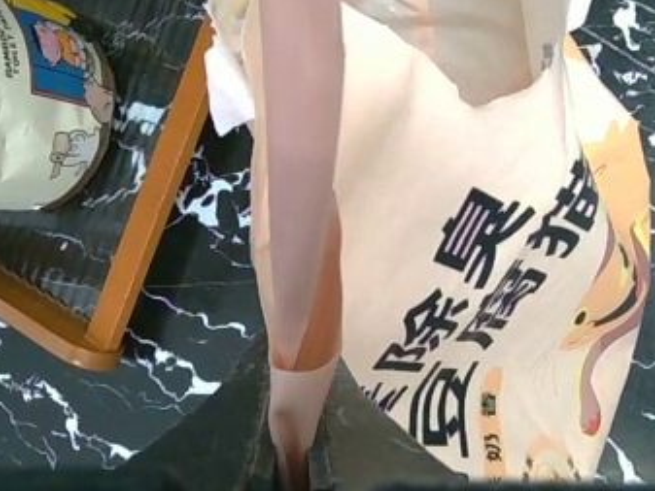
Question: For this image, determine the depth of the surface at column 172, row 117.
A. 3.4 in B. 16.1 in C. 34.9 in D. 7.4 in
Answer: B

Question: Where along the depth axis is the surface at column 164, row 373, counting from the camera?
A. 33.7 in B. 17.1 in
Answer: B

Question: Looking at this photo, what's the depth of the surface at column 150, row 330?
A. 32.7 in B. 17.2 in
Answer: B

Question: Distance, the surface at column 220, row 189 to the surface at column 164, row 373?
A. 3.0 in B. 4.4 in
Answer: B

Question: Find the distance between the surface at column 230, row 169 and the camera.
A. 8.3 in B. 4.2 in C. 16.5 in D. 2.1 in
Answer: C

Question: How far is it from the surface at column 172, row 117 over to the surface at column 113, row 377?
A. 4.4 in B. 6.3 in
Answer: B

